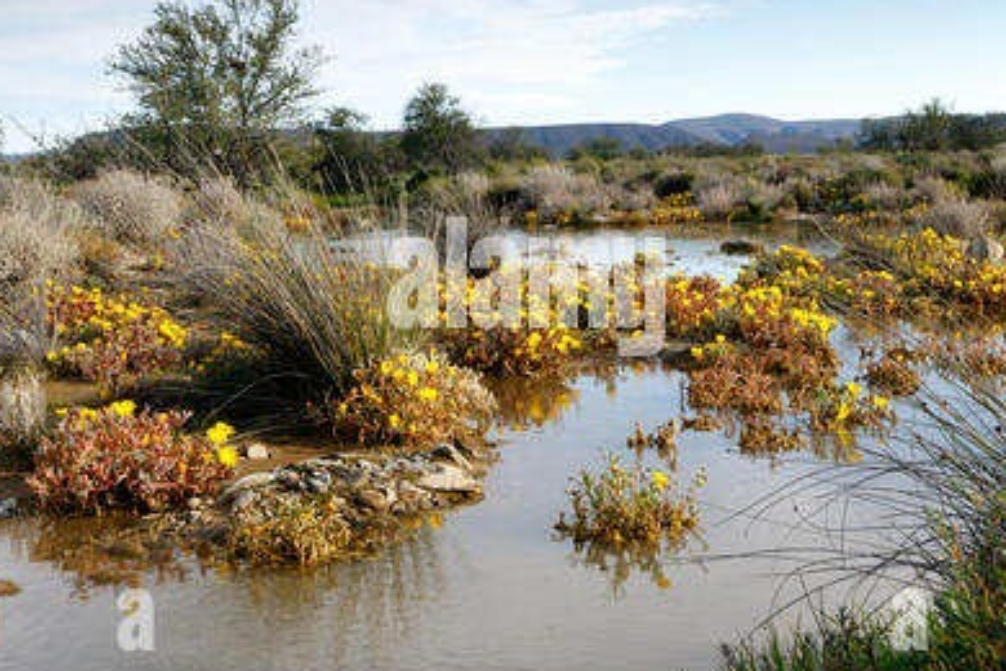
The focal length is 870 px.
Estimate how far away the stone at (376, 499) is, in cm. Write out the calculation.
Endpoints: (355, 495), (391, 504)
True span ≈ 20.8 cm
Span in pixels = √((391 − 355)² + (504 − 495)²) = 37 px
Distance = focal length × true span ÷ span in pixels = 870 × 20.8 ÷ 37 = 489.1 cm
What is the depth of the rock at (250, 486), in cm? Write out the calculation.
Endpoints: (218, 501), (274, 472)
True span ≈ 35.6 cm
Span in pixels = √((274 − 218)² + (501 − 472)²) = 63 px
Distance = focal length × true span ÷ span in pixels = 870 × 35.6 ÷ 63 = 491.6 cm
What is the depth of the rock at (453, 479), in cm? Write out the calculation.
Endpoints: (417, 482), (481, 482)
True span ≈ 38.0 cm
Span in pixels = 481 − 417 = 64 px
Distance = focal length × true span ÷ span in pixels = 870 × 38.0 ÷ 64 = 516.6 cm
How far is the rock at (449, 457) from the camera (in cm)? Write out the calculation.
Endpoints: (428, 451), (470, 464)
True span ≈ 27.5 cm
Span in pixels = √((470 − 428)² + (464 − 451)²) = 44 px
Distance = focal length × true span ÷ span in pixels = 870 × 27.5 ÷ 44 = 543.8 cm
